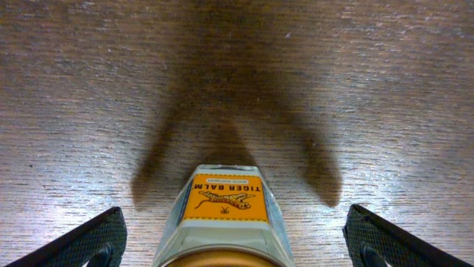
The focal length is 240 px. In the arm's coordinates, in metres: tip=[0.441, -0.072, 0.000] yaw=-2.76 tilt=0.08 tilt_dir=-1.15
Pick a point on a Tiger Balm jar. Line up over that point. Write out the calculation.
Tiger Balm jar: pixel (224, 230)
Where the gripper would land: (235, 203)
Error right in the picture ≈ -0.002 m
Error up in the picture ≈ 0.021 m, after correcting for the viewing angle (in raw pixels, the point is below the landing spot)
Picture right, in the arm's axes = (cos(yaw), sin(yaw)) = (cos(-2.76), sin(-2.76)) = (-0.928, -0.372)
Picture up, in the arm's axes = (-sin(yaw), cos(yaw)) = (0.372, -0.928)
Move = error right × picture right + error up × picture up = -0.002 × (-0.928, -0.372) + 0.021 × (0.372, -0.928) = (0.010, -0.019) m
Target = tip + move = (0.441, -0.072) + (0.010, -0.019) = (0.451, -0.091) m
Distance to move = √(0.010² + (-0.019)²) = 0.021 m
Already lined up (within 0.02 m)? 0.021 ≥ 0.02, so no
